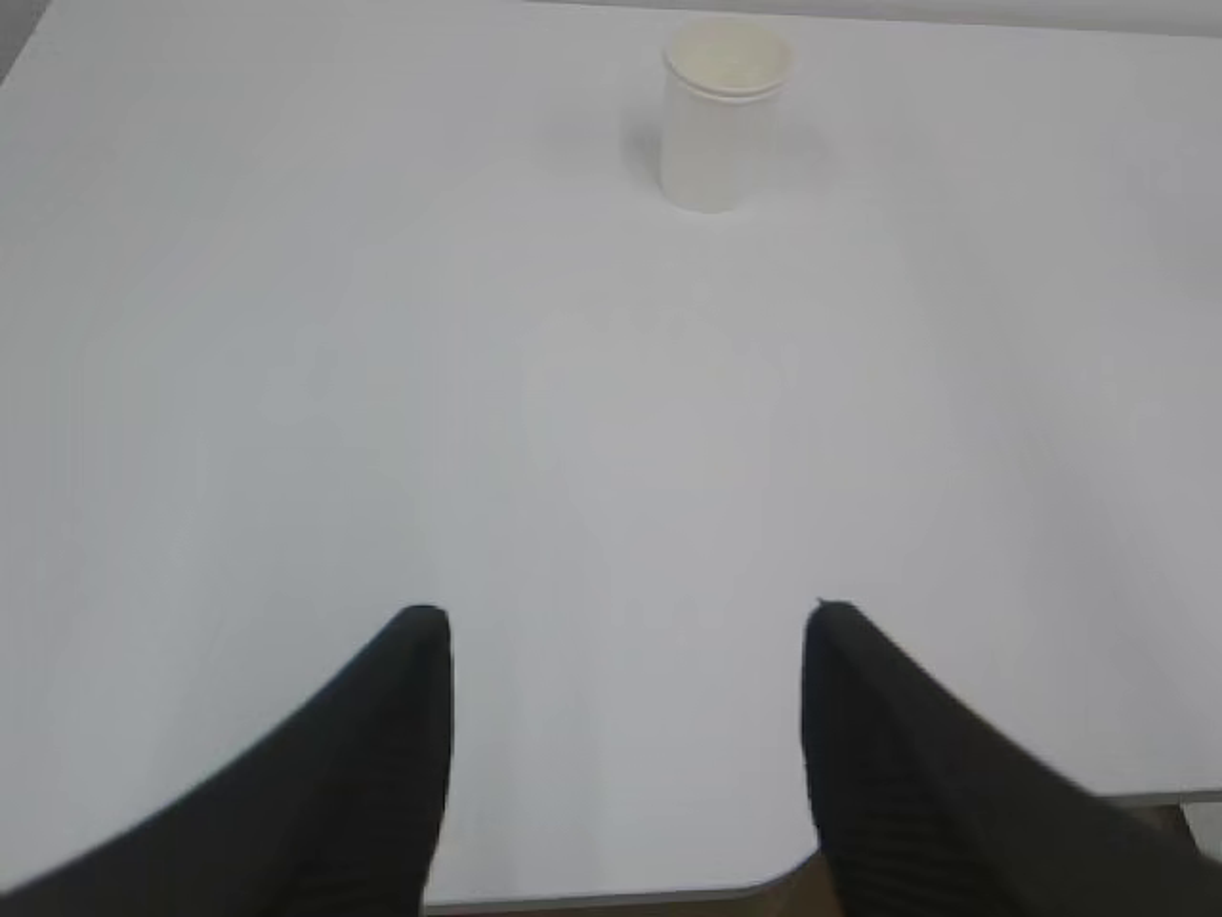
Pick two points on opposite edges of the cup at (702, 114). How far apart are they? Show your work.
True span ~ 5.8 cm
Endpoints: (664, 113), (773, 117)
Span in the image = sqrt((773 - 664)**2 + (117 - 113)**2) = 109 px
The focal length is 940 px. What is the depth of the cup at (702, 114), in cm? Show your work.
Depth = focal length * true span / span in the image = 940 * 5.8 / 109 = 50.0 cm
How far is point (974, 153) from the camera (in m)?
0.604
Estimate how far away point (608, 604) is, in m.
0.387
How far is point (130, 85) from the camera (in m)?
0.573
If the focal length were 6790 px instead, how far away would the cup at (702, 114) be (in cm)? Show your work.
Depth = focal length * true span / span in the image = 6790 * 5.8 / 109 = 361.3 cm
